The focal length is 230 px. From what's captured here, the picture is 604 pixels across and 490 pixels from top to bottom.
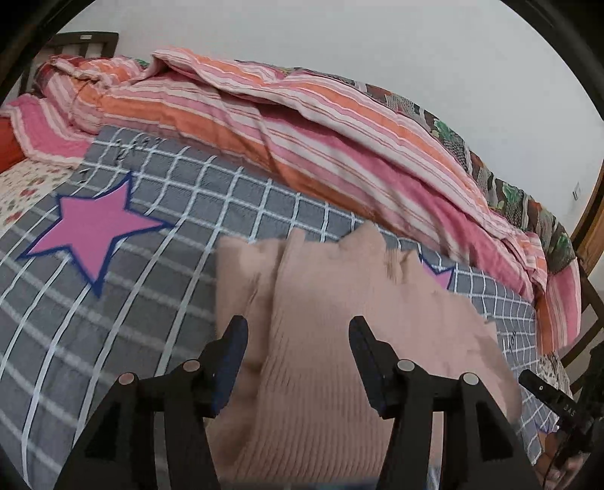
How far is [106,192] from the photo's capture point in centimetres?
20.9

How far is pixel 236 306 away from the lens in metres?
0.159

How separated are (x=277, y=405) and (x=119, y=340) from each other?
0.112 metres

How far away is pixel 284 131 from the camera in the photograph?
28.9 cm

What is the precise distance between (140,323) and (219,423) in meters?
0.088

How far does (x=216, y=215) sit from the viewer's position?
0.841 ft

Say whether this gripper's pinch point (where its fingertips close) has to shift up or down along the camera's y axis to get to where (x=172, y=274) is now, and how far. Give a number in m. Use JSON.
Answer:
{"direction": "up", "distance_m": 0.024}

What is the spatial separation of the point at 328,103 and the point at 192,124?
0.202 meters

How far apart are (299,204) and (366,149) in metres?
0.131

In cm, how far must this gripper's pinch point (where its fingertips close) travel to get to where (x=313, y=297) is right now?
5.4

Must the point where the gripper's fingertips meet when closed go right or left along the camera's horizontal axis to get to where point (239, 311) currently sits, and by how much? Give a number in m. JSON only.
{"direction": "left", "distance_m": 0.041}

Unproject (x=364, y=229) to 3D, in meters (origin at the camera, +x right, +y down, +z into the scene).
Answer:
(0.084, -0.041, 0.284)

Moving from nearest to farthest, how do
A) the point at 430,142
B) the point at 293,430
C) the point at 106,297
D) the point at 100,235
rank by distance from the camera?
the point at 293,430
the point at 106,297
the point at 100,235
the point at 430,142

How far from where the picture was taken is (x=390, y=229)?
0.350 metres

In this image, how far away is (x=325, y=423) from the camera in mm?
105

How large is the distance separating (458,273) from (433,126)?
325 millimetres

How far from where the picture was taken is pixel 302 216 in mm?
290

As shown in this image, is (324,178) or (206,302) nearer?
(206,302)

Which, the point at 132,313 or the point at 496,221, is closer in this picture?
the point at 132,313

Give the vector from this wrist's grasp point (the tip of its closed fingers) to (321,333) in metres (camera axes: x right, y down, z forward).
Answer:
(0.016, 0.016, 0.026)

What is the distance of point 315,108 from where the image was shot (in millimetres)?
267

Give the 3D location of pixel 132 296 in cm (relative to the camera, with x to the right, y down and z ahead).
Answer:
(-12.7, 2.7, 14.4)

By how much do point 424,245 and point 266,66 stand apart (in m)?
0.436

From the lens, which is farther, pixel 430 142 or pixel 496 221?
pixel 496 221

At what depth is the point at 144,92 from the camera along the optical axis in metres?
0.248

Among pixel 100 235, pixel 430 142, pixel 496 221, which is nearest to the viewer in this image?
pixel 100 235

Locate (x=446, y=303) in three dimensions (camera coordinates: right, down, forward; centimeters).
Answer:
(21.0, 5.9, 27.8)
